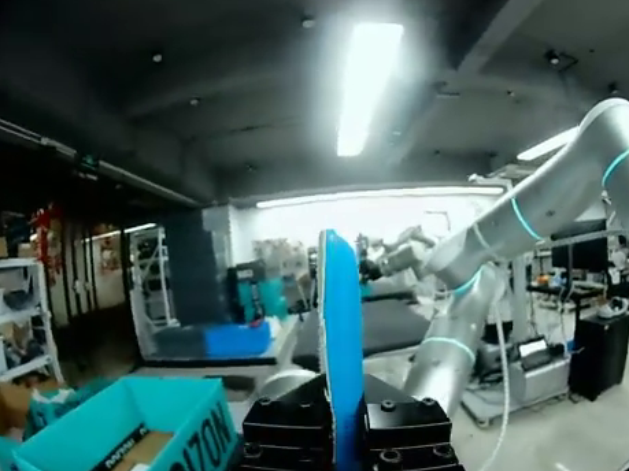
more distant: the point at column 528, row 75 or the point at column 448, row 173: The point at column 448, row 173
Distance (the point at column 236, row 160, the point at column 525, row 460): 16 feet
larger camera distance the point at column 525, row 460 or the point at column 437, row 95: The point at column 437, row 95
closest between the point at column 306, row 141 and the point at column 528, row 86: The point at column 528, row 86
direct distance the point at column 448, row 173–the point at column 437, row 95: 7 feet
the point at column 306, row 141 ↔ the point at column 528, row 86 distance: 10 feet
